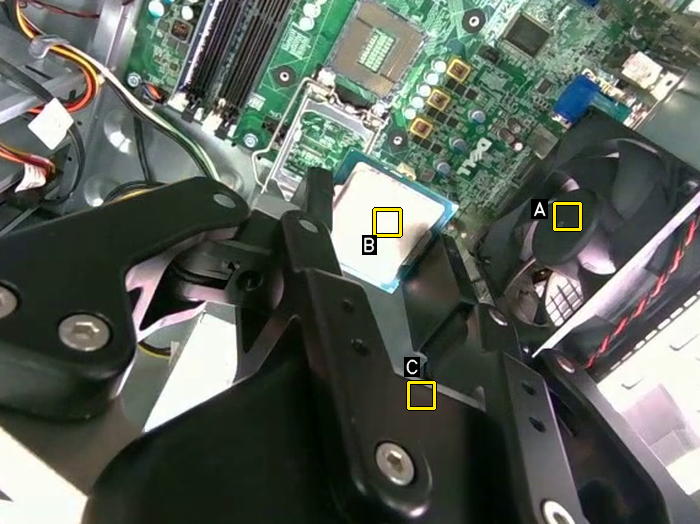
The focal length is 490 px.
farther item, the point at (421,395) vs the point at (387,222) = the point at (387,222)
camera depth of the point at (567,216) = 21 cm
